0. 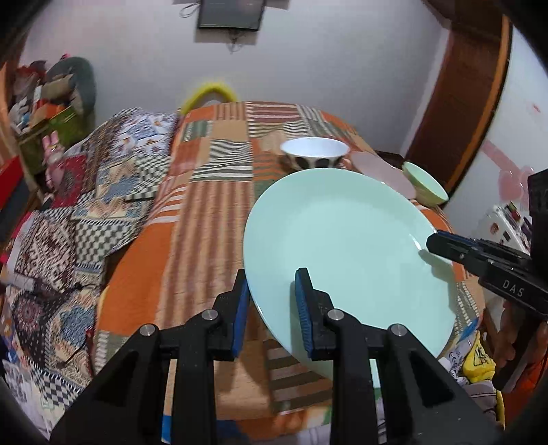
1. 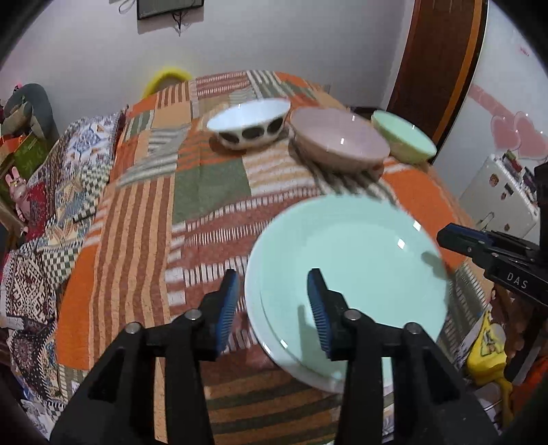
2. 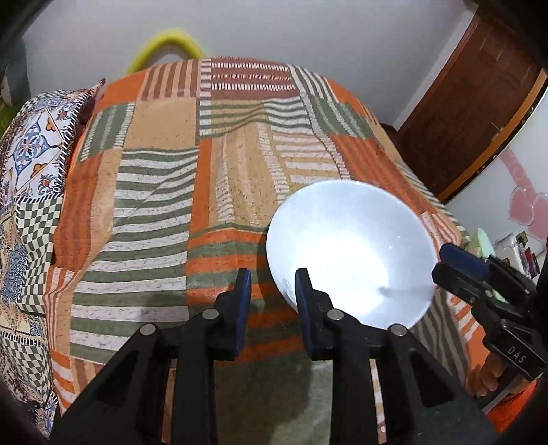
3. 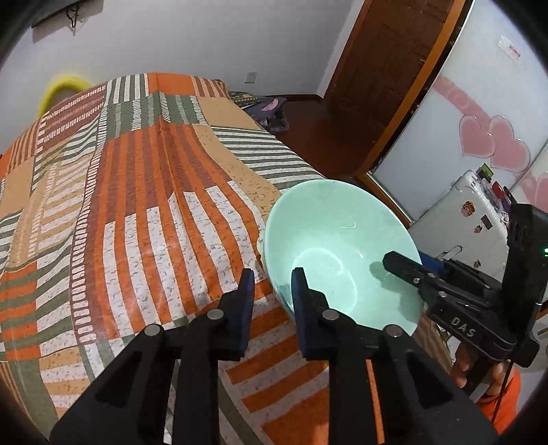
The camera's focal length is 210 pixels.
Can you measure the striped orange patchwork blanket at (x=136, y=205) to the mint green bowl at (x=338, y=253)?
Roughly 19.9 cm.

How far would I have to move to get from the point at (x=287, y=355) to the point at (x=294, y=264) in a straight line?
Roughly 7.3 cm.

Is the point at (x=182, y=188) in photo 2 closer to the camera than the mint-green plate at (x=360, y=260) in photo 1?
No.

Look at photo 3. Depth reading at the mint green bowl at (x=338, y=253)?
Roughly 18.8 cm.

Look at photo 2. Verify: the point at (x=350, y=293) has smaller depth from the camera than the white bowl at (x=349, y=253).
Yes.

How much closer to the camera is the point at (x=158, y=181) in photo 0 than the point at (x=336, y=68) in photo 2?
67.5 cm.

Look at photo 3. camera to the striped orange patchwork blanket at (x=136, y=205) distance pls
Roughly 17.2 cm.

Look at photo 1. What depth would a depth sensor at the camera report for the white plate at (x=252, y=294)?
Roughly 15.8 cm.

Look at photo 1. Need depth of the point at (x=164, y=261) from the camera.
Roughly 21.0 cm.

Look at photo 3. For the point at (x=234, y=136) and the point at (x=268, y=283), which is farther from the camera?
The point at (x=234, y=136).

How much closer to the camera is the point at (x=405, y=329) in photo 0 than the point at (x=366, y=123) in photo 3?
150.1 cm.

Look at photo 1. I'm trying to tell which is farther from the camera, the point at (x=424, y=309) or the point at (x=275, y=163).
The point at (x=275, y=163).

